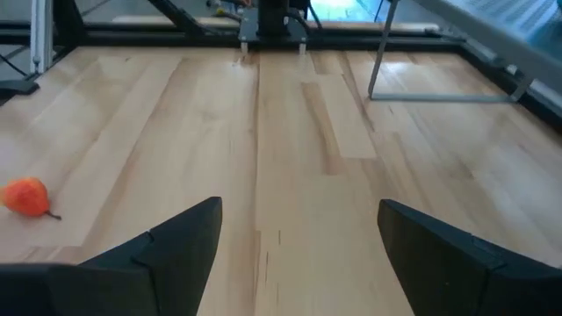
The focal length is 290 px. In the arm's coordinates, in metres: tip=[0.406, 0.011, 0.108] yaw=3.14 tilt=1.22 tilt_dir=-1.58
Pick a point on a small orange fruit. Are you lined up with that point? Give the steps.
Small orange fruit: pixel (24, 197)
Spot straight below the gripper: below the picture
Gap right in the picture ≈ -0.222 m
Gap up in the picture ≈ 0.090 m
Picture right, in the arm's axes = (cos(yaw), sin(yaw)) = (cos(3.14), sin(3.14)) = (-1.000, 0.002)
Picture up, in the arm's axes = (-sin(yaw), cos(yaw)) = (-0.002, -1.000)
Move = gap right × picture right + gap up × picture up = -0.222 × (-1.000, 0.002) + 0.090 × (-0.002, -1.000) = (0.222, -0.090) m
Goal = tip + move = (0.406, 0.011) + (0.222, -0.090) = (0.628, -0.079) m
Distance to move = √(0.222² + (-0.090)²) = 0.240 m
Lined up (within 0.02 m)? 0.240 ≥ 0.02, so no
